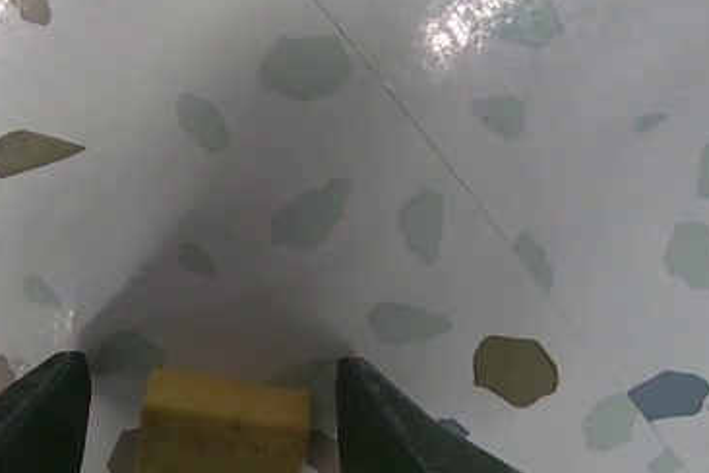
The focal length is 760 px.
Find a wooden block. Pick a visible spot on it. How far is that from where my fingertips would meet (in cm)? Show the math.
Where the fingertips would meet: pixel (210, 371), depth ≈ 14.8 cm
Wooden block: pixel (221, 439), depth ≈ 14.4 cm
Forward = object depth − fingertip depth = 14.4 − 14.8 = -0.4 cm
Right of the fingertips ≈ 0.2 cm
Down from the fingertips ≈ 1.2 cm
Total distance = √(forward² + right² + down²) = √((-0.4)² + 0.2² + 1.2²) = 1.3 cm
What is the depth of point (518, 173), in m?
0.134
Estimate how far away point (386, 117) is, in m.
0.131
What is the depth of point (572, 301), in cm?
14.4
